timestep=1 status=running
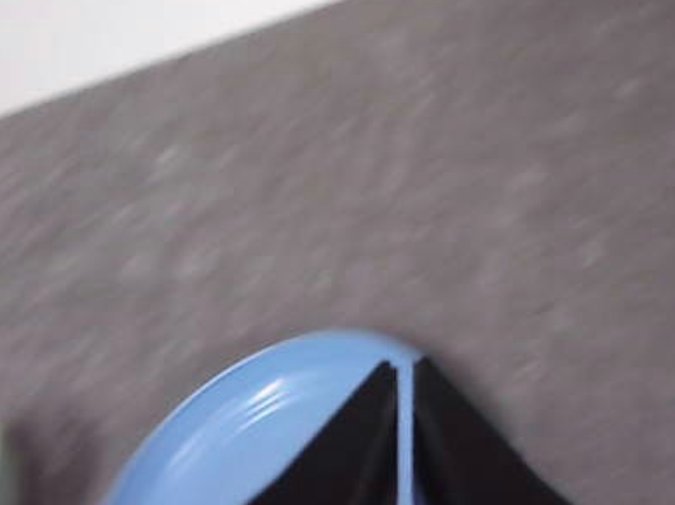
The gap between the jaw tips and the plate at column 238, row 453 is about 31.1 cm.
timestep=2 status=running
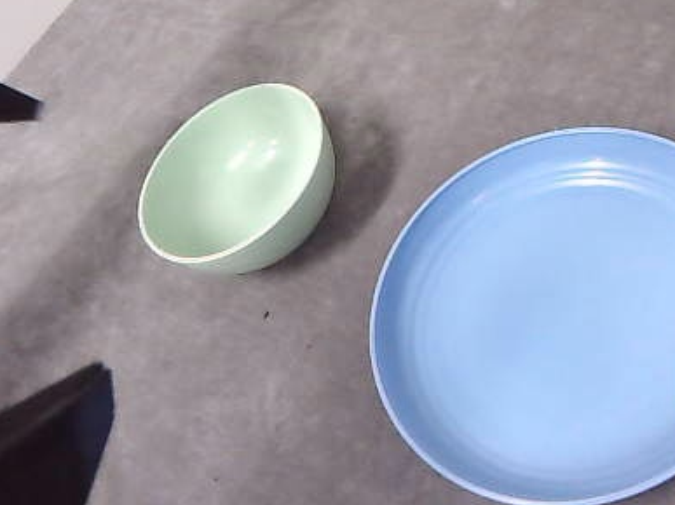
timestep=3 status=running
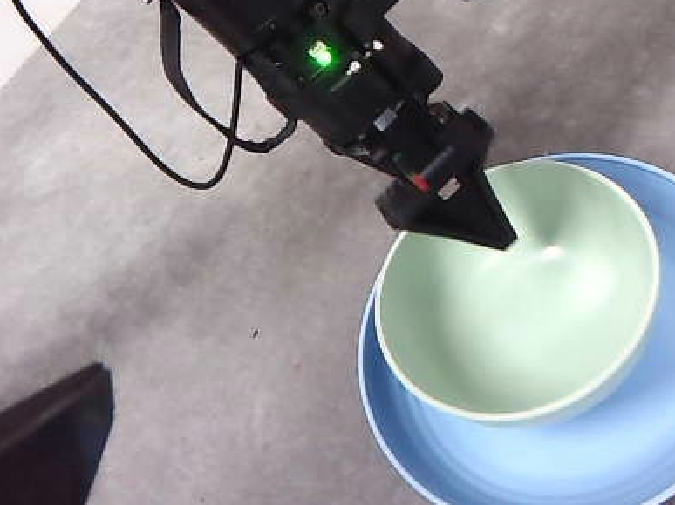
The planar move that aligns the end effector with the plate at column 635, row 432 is 10.5 cm right and 15.6 cm down.
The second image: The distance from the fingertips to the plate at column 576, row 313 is 28.6 cm.
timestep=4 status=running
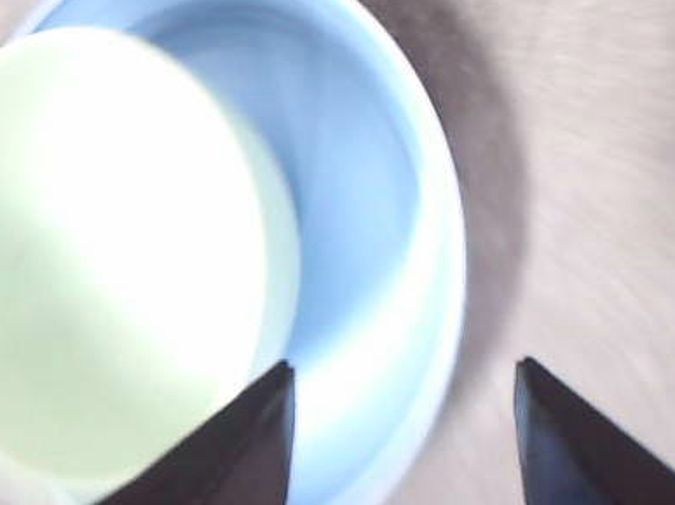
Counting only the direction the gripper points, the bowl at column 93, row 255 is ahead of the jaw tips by 13.9 cm.
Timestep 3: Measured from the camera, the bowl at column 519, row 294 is 41.8 cm away.
